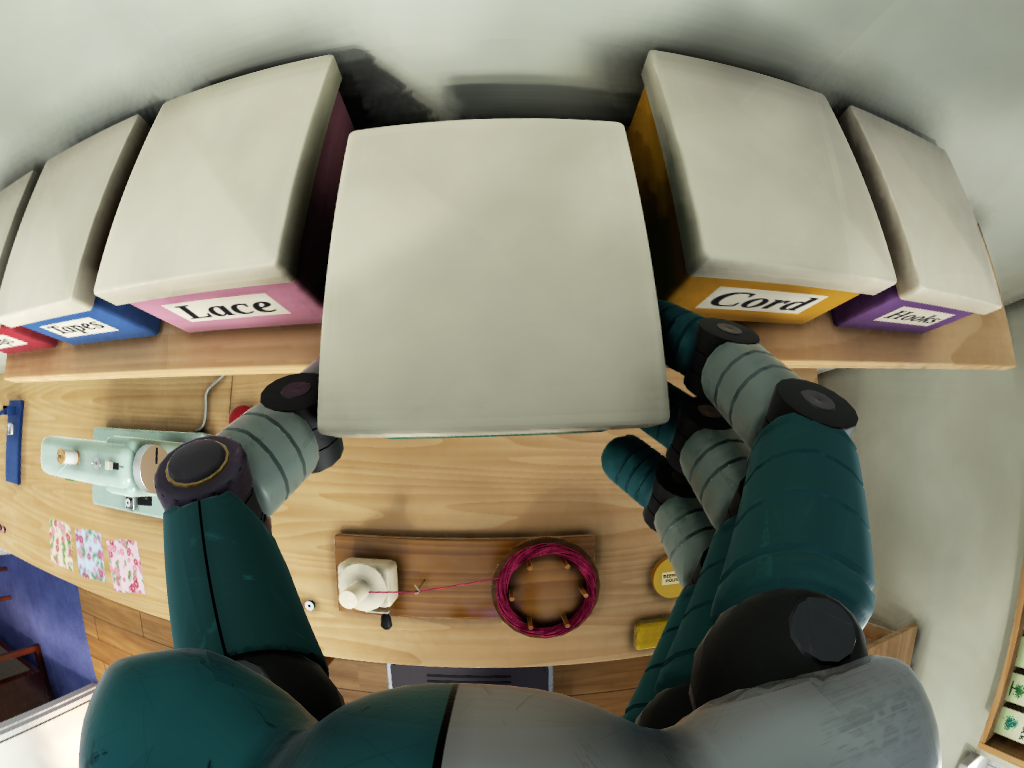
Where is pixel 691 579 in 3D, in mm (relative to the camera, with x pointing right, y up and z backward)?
(69, -75, -148)

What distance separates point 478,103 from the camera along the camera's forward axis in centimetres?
25.8

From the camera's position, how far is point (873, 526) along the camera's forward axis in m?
0.935

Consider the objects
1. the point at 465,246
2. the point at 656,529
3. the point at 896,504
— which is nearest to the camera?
the point at 465,246

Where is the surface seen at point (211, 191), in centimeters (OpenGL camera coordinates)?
(-14.5, 9.3, -16.3)

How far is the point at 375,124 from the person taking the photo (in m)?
0.271

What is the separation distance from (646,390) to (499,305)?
0.060 meters

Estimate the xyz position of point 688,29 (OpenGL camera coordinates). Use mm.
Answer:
(104, 208, -184)

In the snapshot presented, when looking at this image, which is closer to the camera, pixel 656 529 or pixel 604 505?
pixel 656 529

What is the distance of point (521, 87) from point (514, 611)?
2.407 feet

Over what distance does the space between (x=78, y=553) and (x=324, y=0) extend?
1.434m

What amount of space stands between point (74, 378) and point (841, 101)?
650 mm

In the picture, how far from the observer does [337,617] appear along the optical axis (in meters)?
0.756

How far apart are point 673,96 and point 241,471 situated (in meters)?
0.245

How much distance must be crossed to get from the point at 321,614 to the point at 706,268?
0.916 metres

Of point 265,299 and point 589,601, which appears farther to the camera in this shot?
point 589,601

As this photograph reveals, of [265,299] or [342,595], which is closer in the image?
[265,299]

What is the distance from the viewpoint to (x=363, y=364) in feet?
0.490

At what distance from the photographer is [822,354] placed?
24.9 cm

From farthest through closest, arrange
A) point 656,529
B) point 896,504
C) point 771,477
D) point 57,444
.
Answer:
point 896,504, point 57,444, point 656,529, point 771,477

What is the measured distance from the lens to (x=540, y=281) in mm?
156

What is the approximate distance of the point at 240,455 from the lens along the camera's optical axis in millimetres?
120

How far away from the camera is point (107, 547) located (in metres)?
0.746
